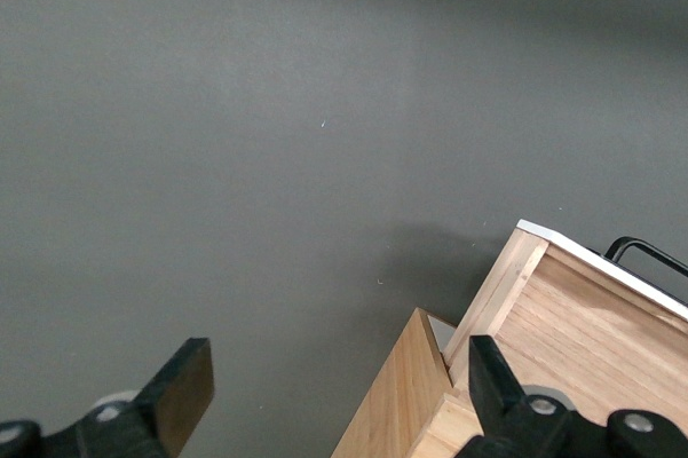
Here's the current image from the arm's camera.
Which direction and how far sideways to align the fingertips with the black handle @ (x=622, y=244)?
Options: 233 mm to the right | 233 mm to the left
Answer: 233 mm to the right
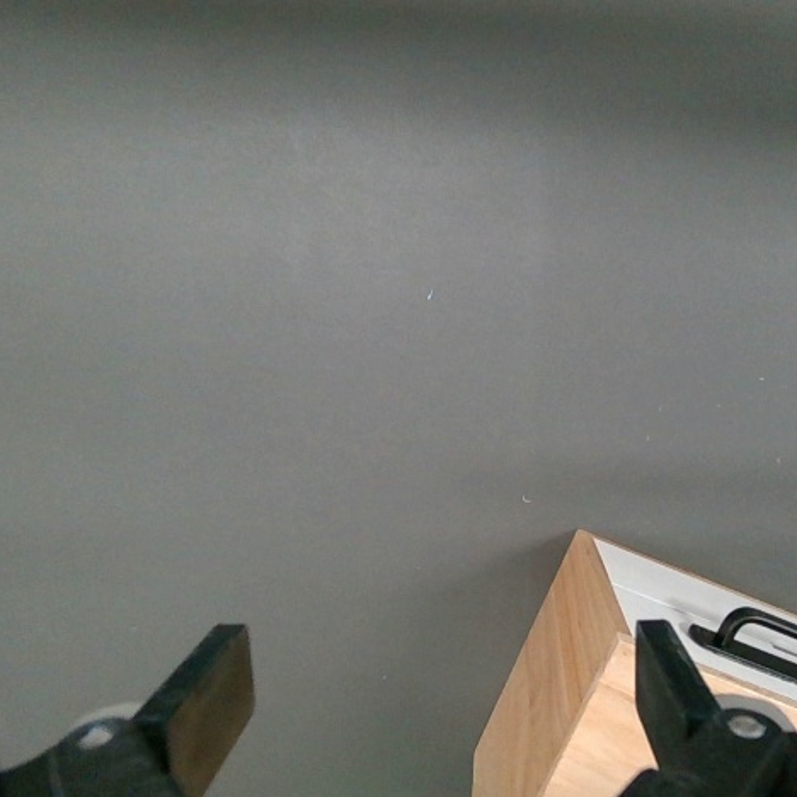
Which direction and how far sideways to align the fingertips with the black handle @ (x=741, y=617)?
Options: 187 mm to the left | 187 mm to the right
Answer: 187 mm to the right
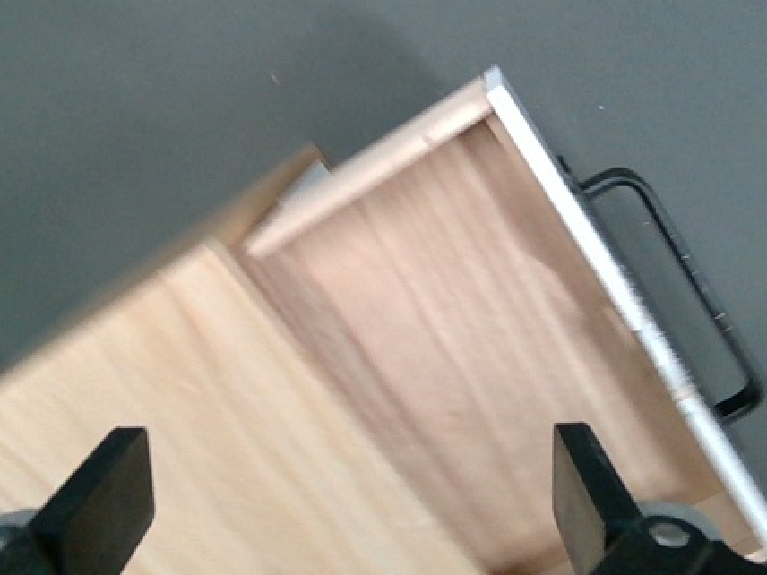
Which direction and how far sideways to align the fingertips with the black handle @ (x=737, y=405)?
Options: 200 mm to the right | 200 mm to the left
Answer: 200 mm to the right
